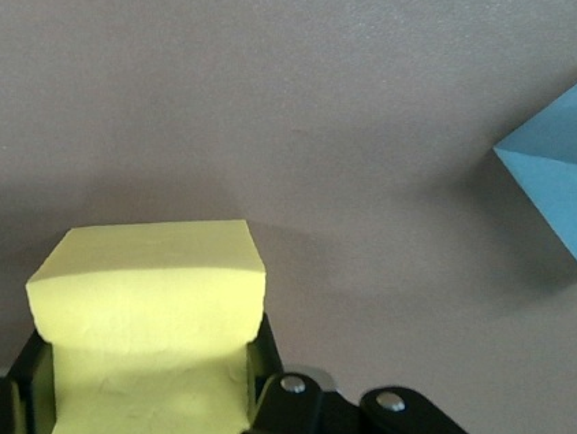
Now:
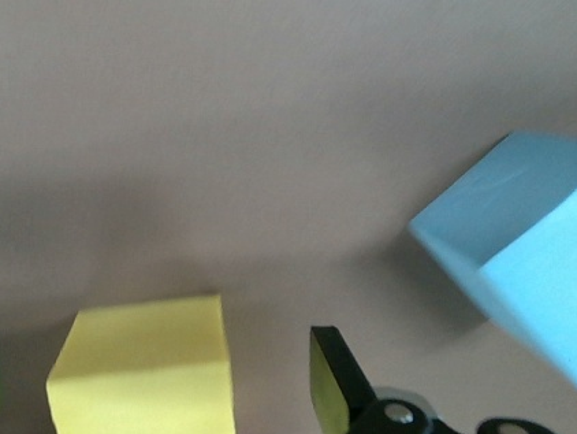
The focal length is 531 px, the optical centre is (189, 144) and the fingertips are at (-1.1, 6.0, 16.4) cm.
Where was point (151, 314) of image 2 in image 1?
[161, 230]
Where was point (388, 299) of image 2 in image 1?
[461, 241]
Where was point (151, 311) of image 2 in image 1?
[161, 228]
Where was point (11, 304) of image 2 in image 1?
out of view
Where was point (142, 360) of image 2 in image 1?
[150, 262]
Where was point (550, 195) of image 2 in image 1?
out of view
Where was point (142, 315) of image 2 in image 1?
[151, 231]
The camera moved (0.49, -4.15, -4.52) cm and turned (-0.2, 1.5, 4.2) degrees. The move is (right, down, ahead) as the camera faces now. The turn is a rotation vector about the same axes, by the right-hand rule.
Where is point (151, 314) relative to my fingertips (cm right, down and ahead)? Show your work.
Match in image 1: (161, 230)
Lens distortion: small
With the camera's turn undone = (161, 230) rotated by (0.2, -1.5, -4.2) degrees = (153, 231)
Shift in y = 231 - 314 = -83 px
Pixels from centre = 231 - 144 = 87 px
Depth = (focal length * move down - pixels from centre * move ahead) / shift = (531 * (-4.15) - 87 * (-4.52)) / (-83) = (-2203.65 - (-393.24)) / (-83) = -1810.41 / (-83) = 21.8 cm
Right of the camera = (x - centre x) * depth / focal length = (151 - 189) * 21.8 / 531 = -1.6 cm
Down from the camera = (y - centre y) * depth / focal length = (314 - 144) * 21.8 / 531 = 7.0 cm
Offset = (right, down, depth) - fingertips = (-1.6, 7.0, 21.8) - (-1.1, 6.0, 16.4) = (-0.5, 1.0, 5.4) cm
Between the fingers? no
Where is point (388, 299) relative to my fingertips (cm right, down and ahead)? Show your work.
Match in image 1: (461, 241)
Lens distortion: small
With the camera's turn undone = (461, 241) rotated by (0.2, -1.5, -4.2) degrees = (450, 218)
Shift in y = 218 - 299 = -81 px
Pixels from centre = 218 - 144 = 74 px
Depth = (focal length * move down - pixels from centre * move ahead) / shift = (531 * (-4.15) - 74 * (-4.52)) / (-81) = (-2203.65 - (-334.48)) / (-81) = -1869.17 / (-81) = 23.1 cm
Right of the camera: about 8.8 cm
Down from the camera: about 6.8 cm
Offset = (right, down, depth) - fingertips = (8.8, 6.8, 23.1) - (-1.1, 6.0, 16.4) = (9.9, 0.8, 6.7) cm
Between the fingers? no
